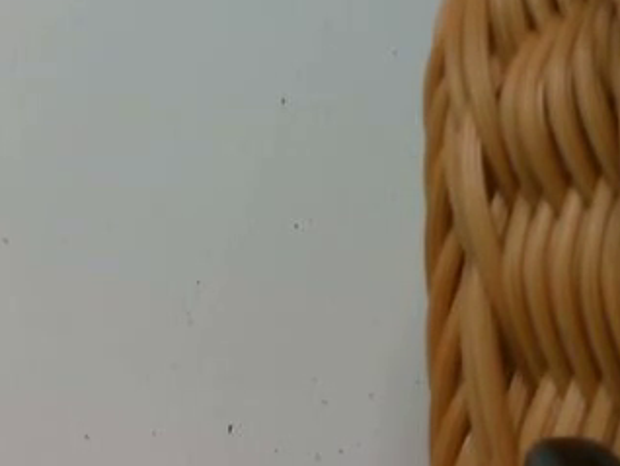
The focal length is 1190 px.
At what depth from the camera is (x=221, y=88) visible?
0.822 ft

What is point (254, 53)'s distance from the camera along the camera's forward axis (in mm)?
258

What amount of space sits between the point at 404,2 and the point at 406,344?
0.084 metres

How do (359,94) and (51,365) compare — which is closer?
(51,365)

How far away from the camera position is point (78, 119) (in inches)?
9.03

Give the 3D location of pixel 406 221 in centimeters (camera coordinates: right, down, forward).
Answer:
(2.1, -0.3, 26.2)

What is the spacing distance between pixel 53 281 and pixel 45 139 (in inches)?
1.09

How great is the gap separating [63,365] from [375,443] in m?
0.066

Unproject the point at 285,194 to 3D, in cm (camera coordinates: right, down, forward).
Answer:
(-0.5, -0.8, 25.2)

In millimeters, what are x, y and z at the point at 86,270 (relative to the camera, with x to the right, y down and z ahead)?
(-42, 7, 223)

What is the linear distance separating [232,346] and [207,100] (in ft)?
0.170

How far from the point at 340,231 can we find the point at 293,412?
1.62 inches

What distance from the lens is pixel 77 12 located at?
23.5 centimetres

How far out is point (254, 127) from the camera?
0.828ft

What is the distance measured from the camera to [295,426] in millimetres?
236

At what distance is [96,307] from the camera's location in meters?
0.222

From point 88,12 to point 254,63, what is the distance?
3.9 centimetres

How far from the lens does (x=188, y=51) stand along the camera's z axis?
24.8 cm

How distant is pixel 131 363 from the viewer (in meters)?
0.224
